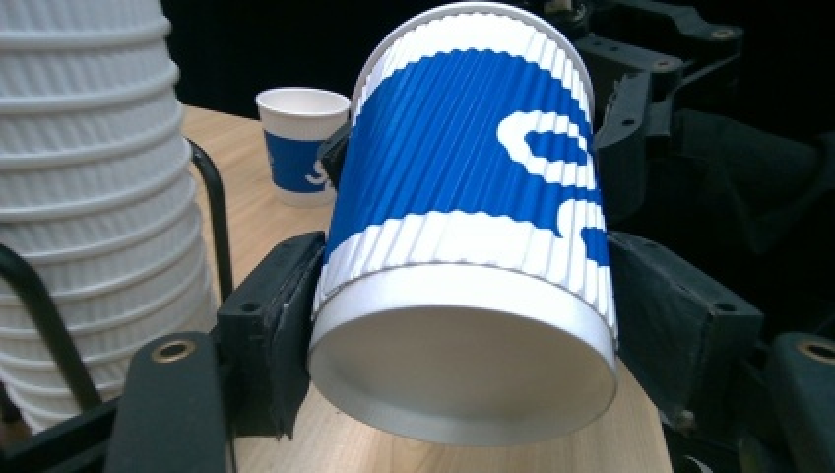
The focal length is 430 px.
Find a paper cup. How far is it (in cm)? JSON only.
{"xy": [465, 339], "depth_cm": 6.4}
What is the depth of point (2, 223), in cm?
11.6
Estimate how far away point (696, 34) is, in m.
0.130
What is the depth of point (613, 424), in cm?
23.5
